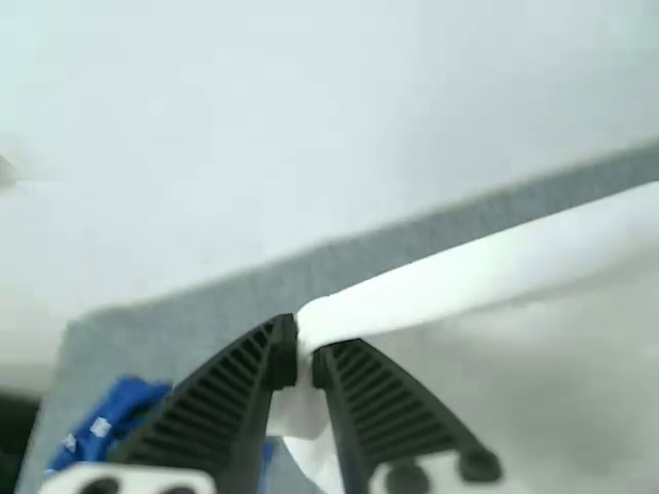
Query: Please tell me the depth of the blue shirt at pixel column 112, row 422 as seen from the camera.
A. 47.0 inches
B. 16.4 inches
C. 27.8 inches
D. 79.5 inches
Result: B.
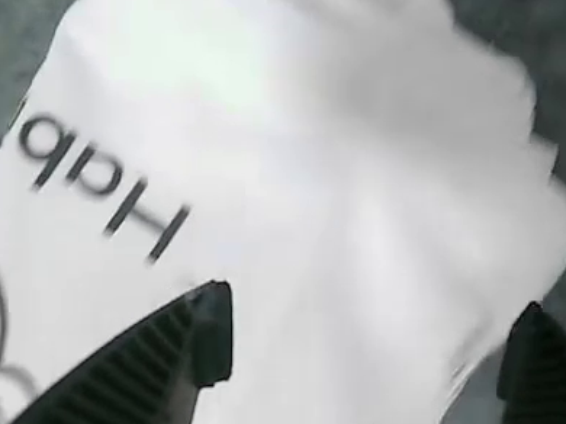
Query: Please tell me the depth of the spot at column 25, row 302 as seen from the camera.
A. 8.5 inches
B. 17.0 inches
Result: A.
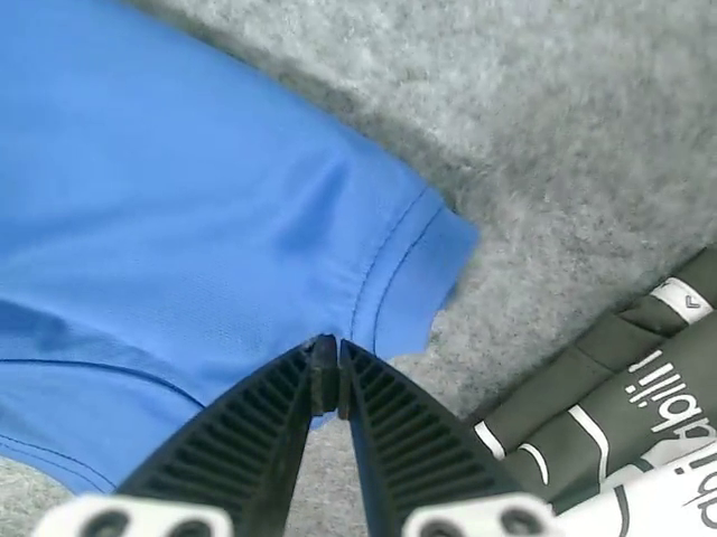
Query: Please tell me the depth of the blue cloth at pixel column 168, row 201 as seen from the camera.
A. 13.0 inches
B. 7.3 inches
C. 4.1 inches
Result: B.
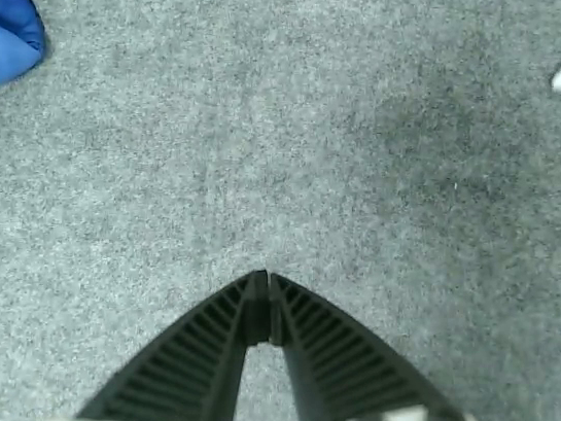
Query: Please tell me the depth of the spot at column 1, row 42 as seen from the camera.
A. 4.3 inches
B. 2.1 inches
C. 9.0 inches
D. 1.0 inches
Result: C.
